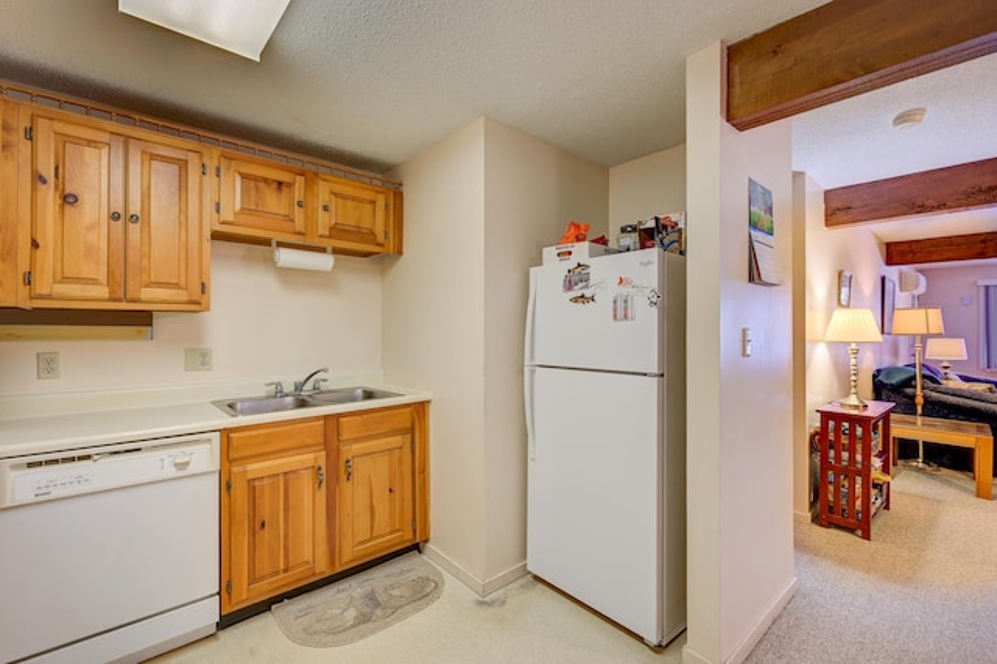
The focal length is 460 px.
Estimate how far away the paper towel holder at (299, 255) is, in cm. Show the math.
Edges: (273, 253), (334, 261)
Physical span: about 34.4 cm
Span in pixels = sqrt((334 - 273)^2 + (261 - 253)^2) = 62 px
Depth = focal length * physical span / span in pixels = 460 * 34.4 / 62 = 255.2 cm
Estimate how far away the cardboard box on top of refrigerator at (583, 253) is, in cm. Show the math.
Edges: (541, 257), (614, 249)
Physical span: about 34.9 cm
Span in pixels = sqrt((614 - 541)^2 + (257 - 249)^2) = 73 px
Depth = focal length * physical span / span in pixels = 460 * 34.9 / 73 = 219.9 cm
